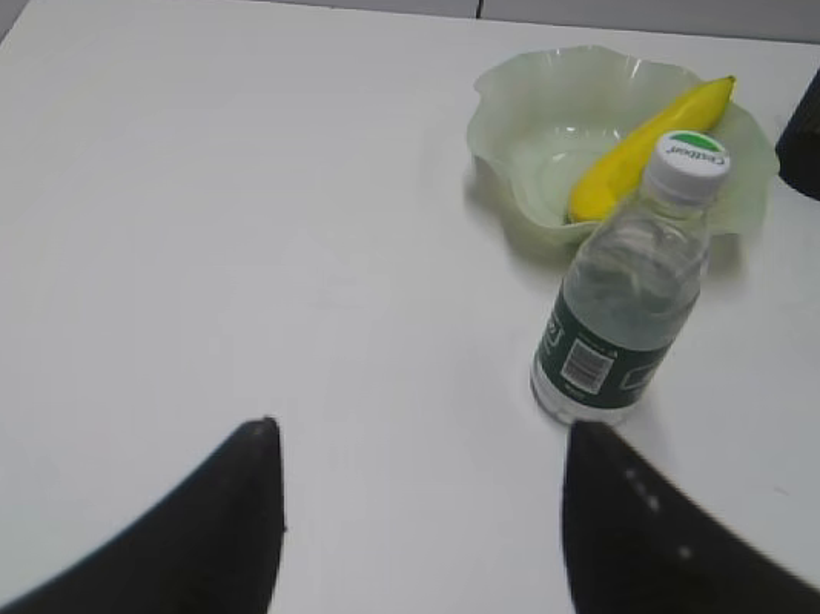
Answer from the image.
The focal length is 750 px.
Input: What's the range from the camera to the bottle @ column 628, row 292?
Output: roughly 33.8 cm
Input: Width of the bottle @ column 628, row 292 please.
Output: roughly 5.6 cm
